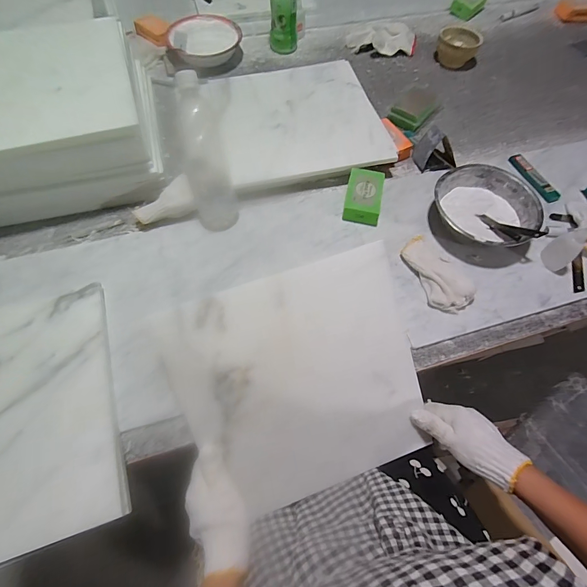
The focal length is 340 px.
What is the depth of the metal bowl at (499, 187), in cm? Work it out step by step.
Edges: (435, 205), (542, 205)
Physical span ≈ 17.5 cm
Span in the image = 542 − 435 = 107 px
Distance from the camera = focal length × physical span ÷ span in the image = 340 × 17.5 ÷ 107 = 55.6 cm
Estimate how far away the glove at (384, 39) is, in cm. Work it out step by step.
Edges: (345, 39), (415, 39)
Physical span ≈ 17.0 cm
Span in the image = 415 − 345 = 70 px
Distance from the camera = focal length × physical span ÷ span in the image = 340 × 17.0 ÷ 70 = 82.6 cm
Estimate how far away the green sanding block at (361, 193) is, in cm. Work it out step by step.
Edges: (369, 169), (359, 223)
Physical span ≈ 9.4 cm
Span in the image = √((369 − 359)² + (223 − 169)²) = 55 px
Distance from the camera = focal length × physical span ÷ span in the image = 340 × 9.4 ÷ 55 = 58.1 cm
